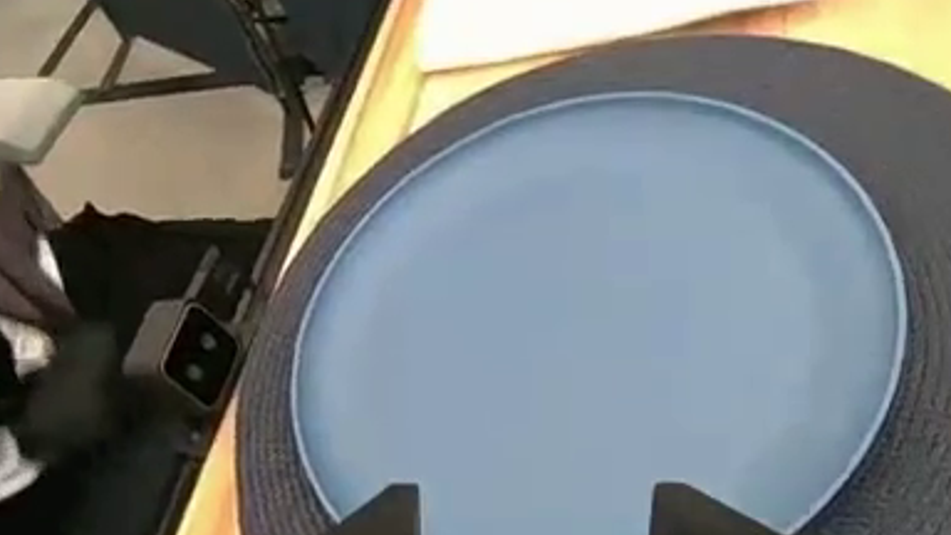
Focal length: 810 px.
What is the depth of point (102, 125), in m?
2.256
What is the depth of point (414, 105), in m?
0.500
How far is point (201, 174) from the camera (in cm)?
197.7
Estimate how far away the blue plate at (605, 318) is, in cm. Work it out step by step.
Physical size: about 26.3 cm
Edge pixels: (321, 494), (873, 209)
Size in the image = sqrt((873 - 321)^2 + (494 - 209)^2) = 621 px
Depth = focal length * physical size / size in the image = 810 * 26.3 / 621 = 34.3 cm
